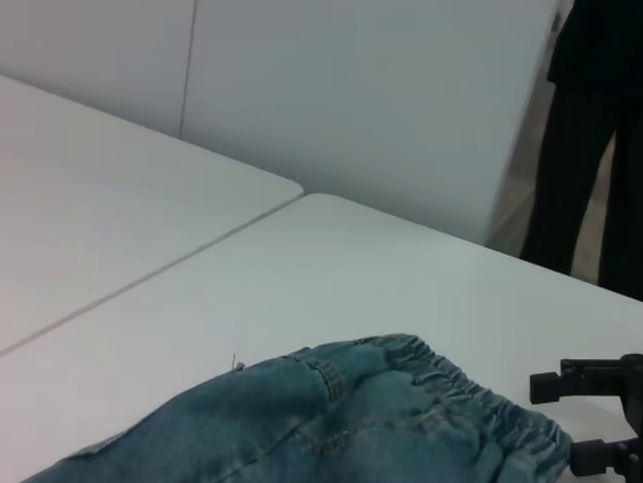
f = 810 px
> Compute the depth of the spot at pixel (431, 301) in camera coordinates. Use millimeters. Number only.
687
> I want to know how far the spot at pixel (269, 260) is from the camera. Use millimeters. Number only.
700
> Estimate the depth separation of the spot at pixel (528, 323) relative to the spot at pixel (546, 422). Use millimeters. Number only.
195
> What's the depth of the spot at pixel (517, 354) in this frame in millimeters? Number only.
631
